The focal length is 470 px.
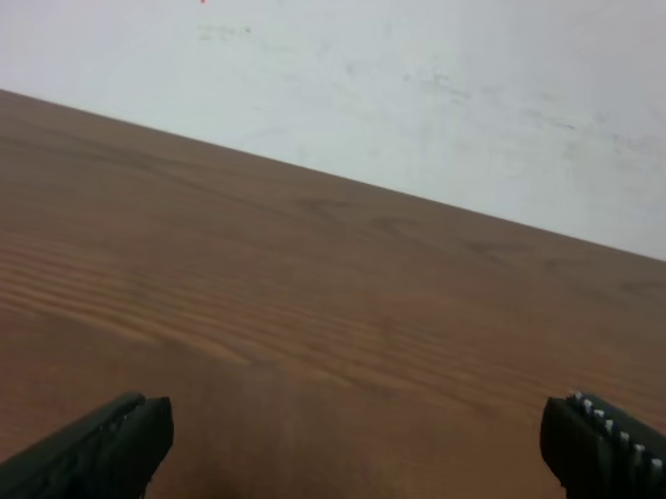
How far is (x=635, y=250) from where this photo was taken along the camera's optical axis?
0.633 metres

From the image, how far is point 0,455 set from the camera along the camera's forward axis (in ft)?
0.781

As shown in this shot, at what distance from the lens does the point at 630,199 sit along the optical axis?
1.950 feet

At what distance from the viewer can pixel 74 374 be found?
28.5 cm

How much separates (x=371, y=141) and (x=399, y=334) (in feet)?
0.969

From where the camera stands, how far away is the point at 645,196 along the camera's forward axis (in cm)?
59.1

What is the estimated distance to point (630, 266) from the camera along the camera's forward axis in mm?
595

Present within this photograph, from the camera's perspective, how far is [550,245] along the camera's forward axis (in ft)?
1.945

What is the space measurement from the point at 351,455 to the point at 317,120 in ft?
1.375

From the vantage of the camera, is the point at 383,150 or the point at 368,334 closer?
the point at 368,334

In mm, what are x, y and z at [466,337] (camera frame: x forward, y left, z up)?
(396, -116, -76)

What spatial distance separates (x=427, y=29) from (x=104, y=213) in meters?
0.390

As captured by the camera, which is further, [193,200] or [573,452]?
[193,200]

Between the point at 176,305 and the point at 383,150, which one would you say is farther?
the point at 383,150

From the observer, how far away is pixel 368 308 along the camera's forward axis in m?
0.400

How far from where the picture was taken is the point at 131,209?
0.446m

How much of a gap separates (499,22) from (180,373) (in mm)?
483

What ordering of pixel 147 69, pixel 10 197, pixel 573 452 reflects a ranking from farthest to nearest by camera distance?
pixel 147 69 > pixel 10 197 > pixel 573 452

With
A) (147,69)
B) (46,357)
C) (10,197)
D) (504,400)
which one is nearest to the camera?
(46,357)

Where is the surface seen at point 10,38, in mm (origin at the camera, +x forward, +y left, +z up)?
(574, 381, 251)

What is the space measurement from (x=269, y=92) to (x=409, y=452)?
44.5cm

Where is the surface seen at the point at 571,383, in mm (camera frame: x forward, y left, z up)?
(373, -198, -111)

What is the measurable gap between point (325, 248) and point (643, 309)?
0.368 meters
